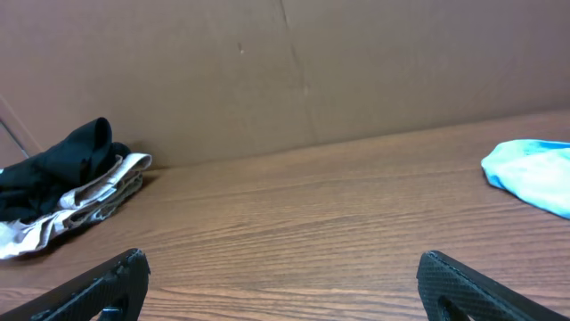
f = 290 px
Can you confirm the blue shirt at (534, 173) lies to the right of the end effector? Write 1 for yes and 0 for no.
1
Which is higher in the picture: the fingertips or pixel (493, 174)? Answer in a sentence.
In the picture, pixel (493, 174) appears higher than the fingertips.
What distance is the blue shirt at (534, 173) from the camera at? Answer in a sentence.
It's roughly 35.3 centimeters from the lens.
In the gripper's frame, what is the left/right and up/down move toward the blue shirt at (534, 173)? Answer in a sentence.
It's 31.0 centimeters to the right and 9.1 centimeters down in the gripper's frame.
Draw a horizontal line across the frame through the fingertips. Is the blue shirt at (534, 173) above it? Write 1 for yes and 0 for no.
1.
